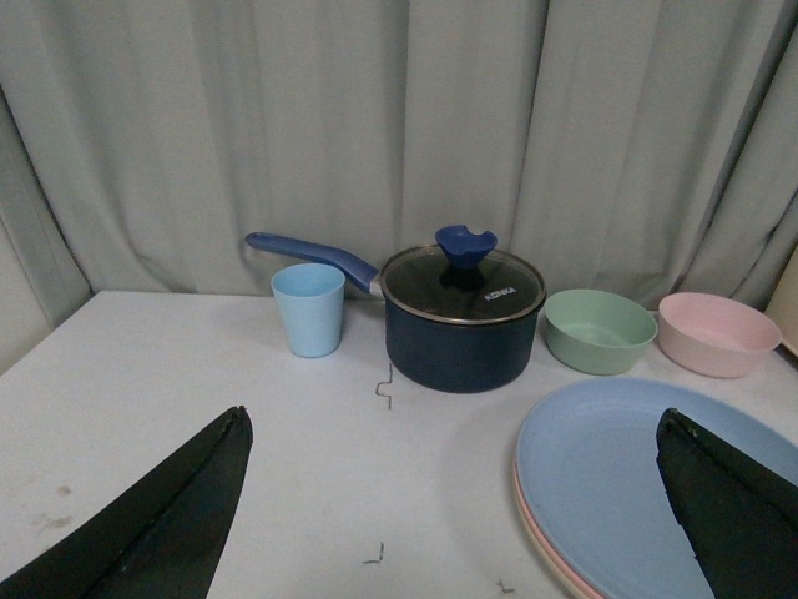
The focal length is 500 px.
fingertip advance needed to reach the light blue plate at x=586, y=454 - 221 millimeters
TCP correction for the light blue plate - right 149 millimeters; down 246 millimeters
